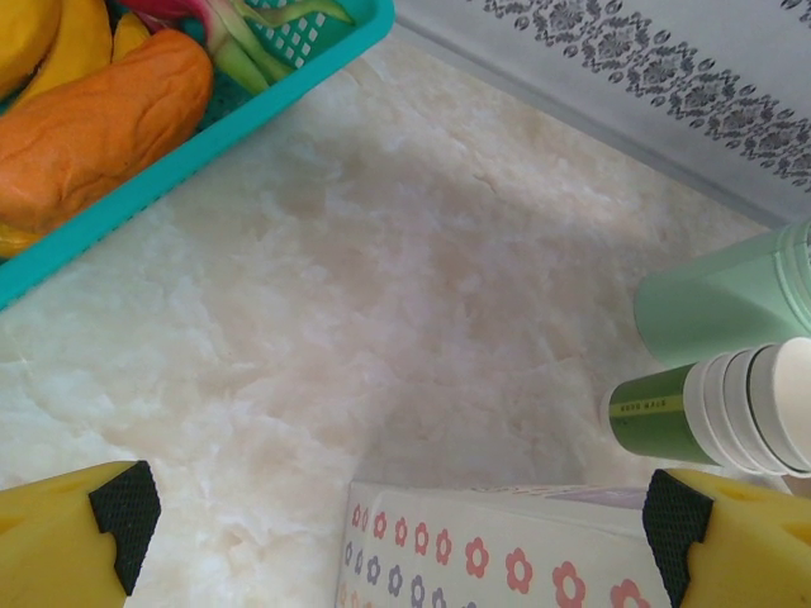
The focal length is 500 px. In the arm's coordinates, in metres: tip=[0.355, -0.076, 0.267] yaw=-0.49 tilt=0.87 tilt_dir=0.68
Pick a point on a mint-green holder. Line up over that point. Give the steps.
Mint-green holder: at (741, 297)
Going straight down, the gripper lands at: (228, 477)
Gap right in the image ≈ 0.375 m
Gap up in the image ≈ 0.143 m
Image right, in the arm's axes = (cos(yaw), sin(yaw)) = (cos(-0.49), sin(-0.49)) = (0.882, -0.471)
Image up, in the arm's axes = (-sin(yaw), cos(yaw)) = (0.471, 0.882)
Move = gap right × image right + gap up × image up = 0.375 × (0.882, -0.471) + 0.143 × (0.471, 0.882) = (0.398, -0.050) m
New position = tip + move = (0.355, -0.076) + (0.398, -0.050) = (0.753, -0.126) m
Distance to move = √(0.398² + (-0.050)²) = 0.401 m
Lined up before the move (within 0.02 m)? 0.401 ≥ 0.02, so no
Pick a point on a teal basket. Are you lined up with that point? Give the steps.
Teal basket: at (226, 126)
Going straight down, the gripper lands at: (228, 477)
Gap right in the image ≈ -0.035 m
Gap up in the image ≈ 0.175 m
Image right, in the arm's axes = (cos(yaw), sin(yaw)) = (cos(-0.49), sin(-0.49)) = (0.882, -0.471)
Image up, in the arm's axes = (-sin(yaw), cos(yaw)) = (0.471, 0.882)
Move = gap right × image right + gap up × image up = -0.035 × (0.882, -0.471) + 0.175 × (0.471, 0.882) = (0.052, 0.171) m
New position = tip + move = (0.355, -0.076) + (0.052, 0.171) = (0.407, 0.095) m
Distance to move = √(0.052² + 0.171²) = 0.179 m
Lined up (within 0.02 m)? 0.179 ≥ 0.02, so no
